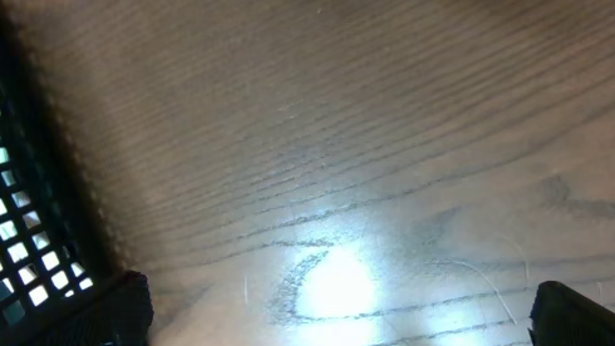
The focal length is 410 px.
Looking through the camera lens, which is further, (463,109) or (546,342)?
(463,109)

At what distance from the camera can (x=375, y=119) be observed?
21.7 centimetres

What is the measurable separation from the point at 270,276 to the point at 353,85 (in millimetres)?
126

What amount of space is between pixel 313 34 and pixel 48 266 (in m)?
0.19

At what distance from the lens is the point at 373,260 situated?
0.24 meters

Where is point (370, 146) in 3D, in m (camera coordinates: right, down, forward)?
(0.035, -0.015, 0.221)

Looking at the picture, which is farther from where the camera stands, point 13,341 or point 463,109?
point 463,109

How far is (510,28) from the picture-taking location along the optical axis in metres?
0.19

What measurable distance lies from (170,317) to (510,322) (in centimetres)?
21.4

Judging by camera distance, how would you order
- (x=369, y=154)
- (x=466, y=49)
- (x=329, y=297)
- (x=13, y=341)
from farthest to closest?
(x=329, y=297) > (x=369, y=154) > (x=466, y=49) > (x=13, y=341)

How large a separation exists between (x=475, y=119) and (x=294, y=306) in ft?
0.51

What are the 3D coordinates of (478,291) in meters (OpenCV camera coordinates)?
(0.099, 0.069, 0.230)

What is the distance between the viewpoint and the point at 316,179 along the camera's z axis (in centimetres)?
23.2

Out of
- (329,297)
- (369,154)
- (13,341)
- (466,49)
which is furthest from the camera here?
(329,297)

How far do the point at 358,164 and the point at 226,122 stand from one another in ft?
0.26

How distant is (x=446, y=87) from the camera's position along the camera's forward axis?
0.20 m

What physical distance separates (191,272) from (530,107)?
220 millimetres

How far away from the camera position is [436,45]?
201 mm

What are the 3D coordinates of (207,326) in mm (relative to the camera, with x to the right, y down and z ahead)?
(-64, 100, 274)

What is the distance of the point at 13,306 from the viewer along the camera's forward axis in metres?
0.20

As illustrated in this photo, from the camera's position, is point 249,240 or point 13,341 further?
point 249,240

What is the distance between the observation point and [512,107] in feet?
0.66

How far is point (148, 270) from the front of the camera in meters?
0.27
